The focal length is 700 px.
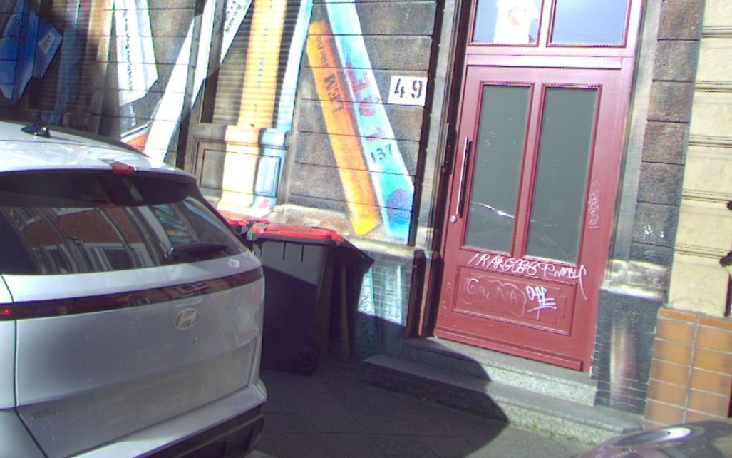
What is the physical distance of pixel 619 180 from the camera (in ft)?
17.5

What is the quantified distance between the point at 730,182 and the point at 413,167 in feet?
7.05

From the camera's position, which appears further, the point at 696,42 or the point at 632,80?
the point at 632,80

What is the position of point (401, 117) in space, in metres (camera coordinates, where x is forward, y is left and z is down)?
(5.68, -0.27, -0.86)

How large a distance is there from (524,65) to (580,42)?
0.43 m

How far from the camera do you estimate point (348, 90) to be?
5893 millimetres

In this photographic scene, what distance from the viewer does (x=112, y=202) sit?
8.76 ft

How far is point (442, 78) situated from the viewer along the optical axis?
571 centimetres

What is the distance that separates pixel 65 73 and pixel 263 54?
2757 mm

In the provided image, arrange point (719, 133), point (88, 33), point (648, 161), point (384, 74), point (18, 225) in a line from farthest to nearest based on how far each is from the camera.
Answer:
1. point (88, 33)
2. point (384, 74)
3. point (648, 161)
4. point (719, 133)
5. point (18, 225)

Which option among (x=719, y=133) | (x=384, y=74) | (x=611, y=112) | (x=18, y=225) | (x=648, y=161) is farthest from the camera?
(x=384, y=74)

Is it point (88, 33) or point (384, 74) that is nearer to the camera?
point (384, 74)

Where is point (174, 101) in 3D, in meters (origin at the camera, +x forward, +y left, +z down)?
(6.73, 1.90, -1.20)

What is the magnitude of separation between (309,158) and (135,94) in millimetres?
2204

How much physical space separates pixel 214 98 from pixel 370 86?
1.84 metres

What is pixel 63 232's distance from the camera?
2277 mm

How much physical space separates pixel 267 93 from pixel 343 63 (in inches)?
39.2

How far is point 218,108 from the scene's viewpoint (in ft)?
22.4

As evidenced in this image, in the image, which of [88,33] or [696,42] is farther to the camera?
[88,33]

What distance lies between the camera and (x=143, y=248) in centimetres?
246

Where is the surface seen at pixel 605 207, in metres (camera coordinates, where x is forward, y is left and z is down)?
(5.38, -1.73, -0.16)

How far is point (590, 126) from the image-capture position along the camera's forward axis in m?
5.46

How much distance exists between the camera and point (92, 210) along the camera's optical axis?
7.87ft
